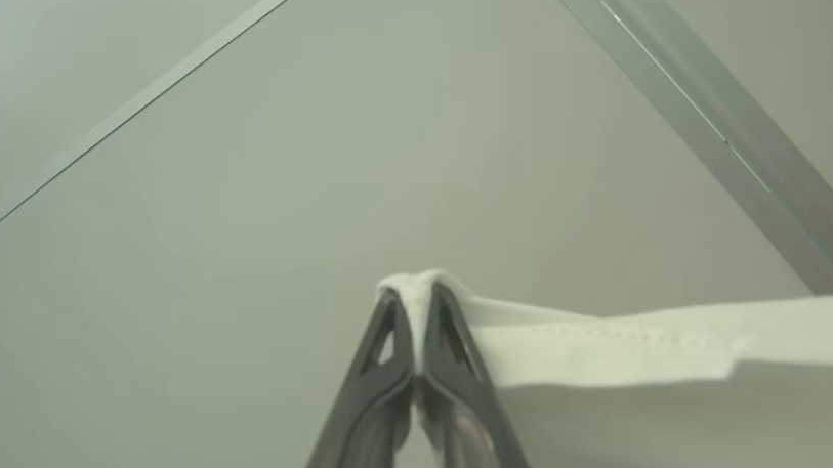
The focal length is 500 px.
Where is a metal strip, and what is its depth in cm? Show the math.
Pixel: (708, 126)
Endpoints: (674, 129), (734, 77)
Size in pixels = sqrt((734 - 674)**2 + (129 - 77)**2) = 79 px
Real size ~ 7.8 cm
Depth = focal length * real size / size in pixels = 500 * 7.8 / 79 = 49.4 cm
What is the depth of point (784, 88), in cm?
46.7
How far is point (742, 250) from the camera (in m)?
0.457
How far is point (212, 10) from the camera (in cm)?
56.1
